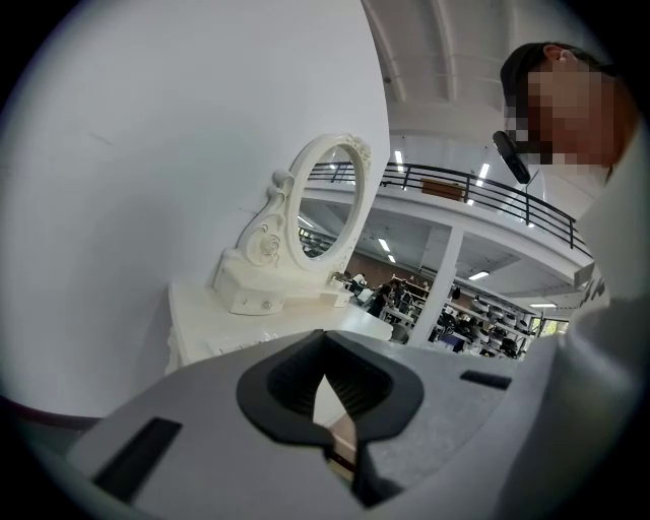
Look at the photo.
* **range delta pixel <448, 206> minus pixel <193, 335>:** 2.05 metres
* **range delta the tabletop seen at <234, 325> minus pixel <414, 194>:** -2.37 metres
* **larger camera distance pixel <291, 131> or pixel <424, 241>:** pixel <424, 241>
